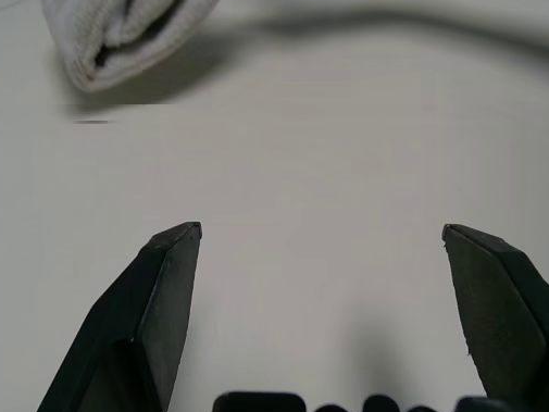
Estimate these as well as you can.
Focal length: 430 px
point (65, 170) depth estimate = 25.9 cm.
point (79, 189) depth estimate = 24.7 cm.
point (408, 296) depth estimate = 19.1 cm.
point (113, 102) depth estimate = 31.4 cm.
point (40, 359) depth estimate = 17.4 cm.
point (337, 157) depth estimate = 26.1 cm.
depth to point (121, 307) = 8.0 cm.
